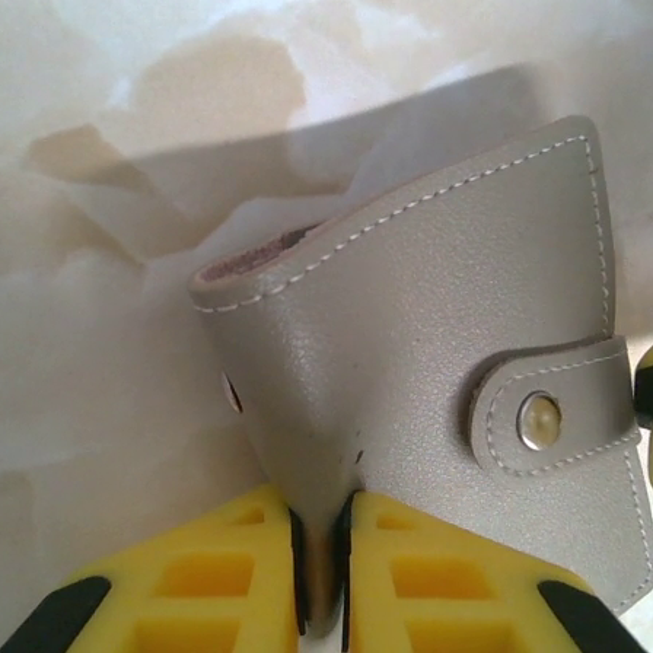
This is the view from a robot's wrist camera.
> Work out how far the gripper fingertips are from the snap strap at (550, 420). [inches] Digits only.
1.7
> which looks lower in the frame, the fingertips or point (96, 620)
point (96, 620)
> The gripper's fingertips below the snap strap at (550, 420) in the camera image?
yes
